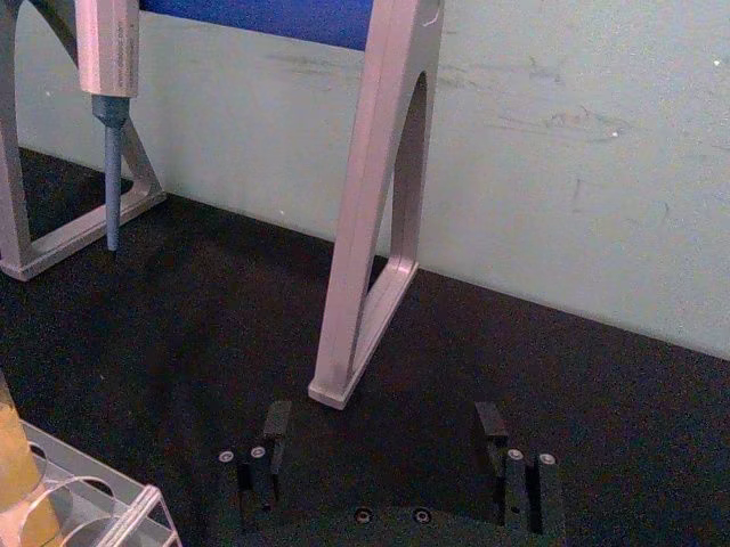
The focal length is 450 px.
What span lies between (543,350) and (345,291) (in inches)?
7.16

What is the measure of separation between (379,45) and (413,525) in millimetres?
191

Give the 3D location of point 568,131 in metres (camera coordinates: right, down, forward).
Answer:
(0.146, -0.101, 0.316)

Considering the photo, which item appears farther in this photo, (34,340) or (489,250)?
(489,250)

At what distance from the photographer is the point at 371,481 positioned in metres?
0.256

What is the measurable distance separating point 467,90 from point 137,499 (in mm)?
313

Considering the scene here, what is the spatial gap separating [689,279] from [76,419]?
17.23 inches

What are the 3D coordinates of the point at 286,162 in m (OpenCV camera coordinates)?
(-0.071, -0.104, 0.420)

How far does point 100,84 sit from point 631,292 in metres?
0.397

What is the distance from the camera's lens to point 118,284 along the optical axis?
1.200 ft

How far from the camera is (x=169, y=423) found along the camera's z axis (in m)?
0.273

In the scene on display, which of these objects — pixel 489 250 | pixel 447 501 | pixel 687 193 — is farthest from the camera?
pixel 489 250

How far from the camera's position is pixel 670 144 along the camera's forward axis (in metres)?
0.298

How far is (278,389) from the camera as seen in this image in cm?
29.9

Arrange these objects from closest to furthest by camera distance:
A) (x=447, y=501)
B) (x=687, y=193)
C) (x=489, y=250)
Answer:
(x=447, y=501) < (x=687, y=193) < (x=489, y=250)

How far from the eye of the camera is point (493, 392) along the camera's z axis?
0.311 meters

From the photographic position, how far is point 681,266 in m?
0.338

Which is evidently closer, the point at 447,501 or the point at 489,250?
the point at 447,501

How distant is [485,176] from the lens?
35.3 cm

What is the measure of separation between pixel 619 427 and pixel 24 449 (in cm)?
33.1

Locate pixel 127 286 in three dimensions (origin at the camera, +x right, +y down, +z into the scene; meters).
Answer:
(-0.192, 0.011, 0.365)

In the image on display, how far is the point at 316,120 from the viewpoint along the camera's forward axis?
385 mm

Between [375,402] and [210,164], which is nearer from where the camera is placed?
[375,402]
